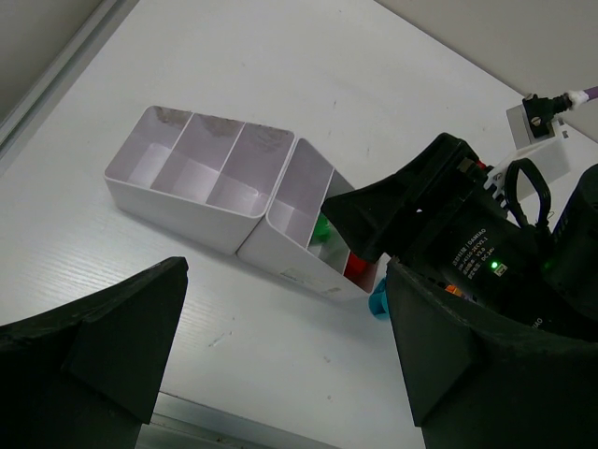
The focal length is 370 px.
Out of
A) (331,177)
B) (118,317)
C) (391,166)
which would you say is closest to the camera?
(118,317)

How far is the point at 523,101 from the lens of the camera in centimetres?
24.2

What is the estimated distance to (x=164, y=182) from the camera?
353 millimetres

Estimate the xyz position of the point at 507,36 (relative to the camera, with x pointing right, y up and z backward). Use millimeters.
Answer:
(369, 337, -641)

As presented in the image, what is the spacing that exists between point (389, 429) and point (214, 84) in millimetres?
478

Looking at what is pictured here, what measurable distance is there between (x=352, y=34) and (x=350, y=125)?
0.182 meters

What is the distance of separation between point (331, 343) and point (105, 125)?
0.360 metres

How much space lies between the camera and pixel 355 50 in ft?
1.949

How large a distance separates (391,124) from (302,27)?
206 mm

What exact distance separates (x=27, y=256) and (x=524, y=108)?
438 mm

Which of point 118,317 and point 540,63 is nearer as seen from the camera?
point 118,317

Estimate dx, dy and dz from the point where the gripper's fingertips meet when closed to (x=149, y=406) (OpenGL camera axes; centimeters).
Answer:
(-4.1, -4.0, 3.4)

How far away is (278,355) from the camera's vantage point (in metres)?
0.404

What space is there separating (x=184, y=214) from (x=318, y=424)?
0.265 meters

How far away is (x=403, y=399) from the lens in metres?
0.440

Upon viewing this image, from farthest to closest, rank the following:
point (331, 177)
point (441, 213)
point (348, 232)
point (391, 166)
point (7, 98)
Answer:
point (391, 166), point (7, 98), point (331, 177), point (348, 232), point (441, 213)

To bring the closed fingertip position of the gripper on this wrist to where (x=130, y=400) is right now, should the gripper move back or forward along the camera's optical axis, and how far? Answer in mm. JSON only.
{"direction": "back", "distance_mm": 47}

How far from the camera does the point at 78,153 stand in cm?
39.3

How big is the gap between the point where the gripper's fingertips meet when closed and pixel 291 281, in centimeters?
28.3

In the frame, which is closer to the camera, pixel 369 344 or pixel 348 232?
pixel 348 232

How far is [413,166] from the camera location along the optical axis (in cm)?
24.5

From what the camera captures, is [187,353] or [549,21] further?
[549,21]

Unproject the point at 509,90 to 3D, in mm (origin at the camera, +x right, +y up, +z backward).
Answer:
(416, 271, -716)

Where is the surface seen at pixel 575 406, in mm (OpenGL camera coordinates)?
(39, -25, -52)

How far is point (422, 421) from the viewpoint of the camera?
10.4 centimetres

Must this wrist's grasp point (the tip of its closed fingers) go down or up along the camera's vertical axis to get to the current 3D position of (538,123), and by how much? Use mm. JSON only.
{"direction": "up", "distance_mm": 84}

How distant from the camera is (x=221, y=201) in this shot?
42.7cm
